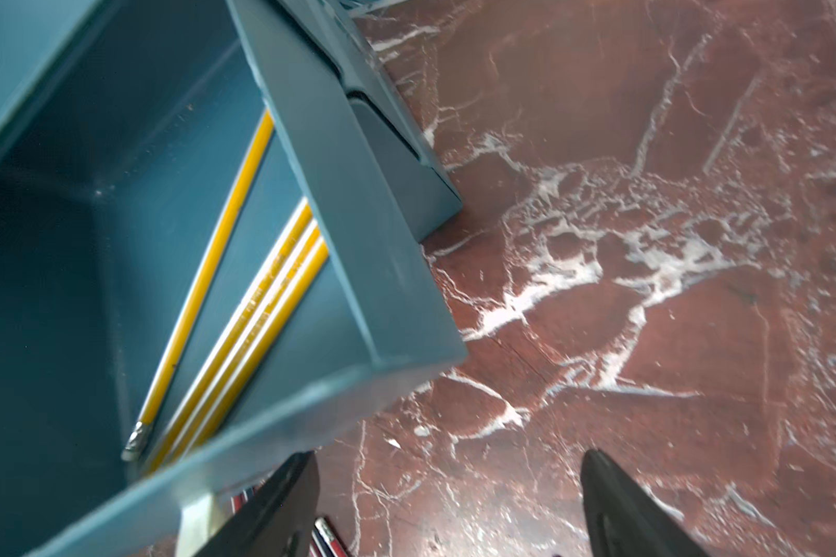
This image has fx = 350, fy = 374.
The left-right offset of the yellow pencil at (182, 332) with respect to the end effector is 12.8 cm left.
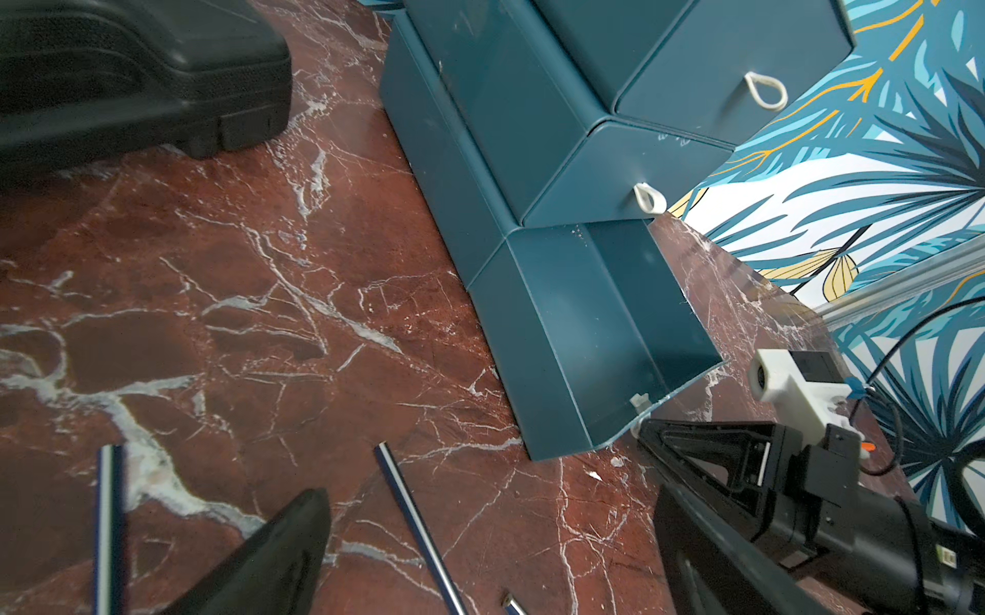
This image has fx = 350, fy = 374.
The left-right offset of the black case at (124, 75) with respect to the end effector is 18.7 cm left.
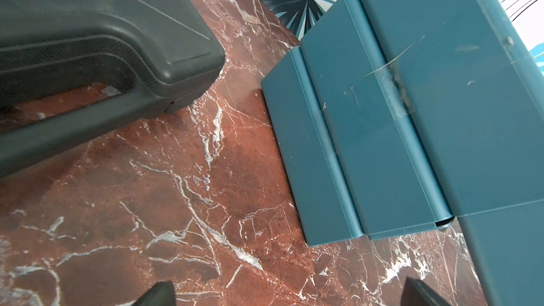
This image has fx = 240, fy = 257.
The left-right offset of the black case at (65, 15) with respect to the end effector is 12.4 cm left.
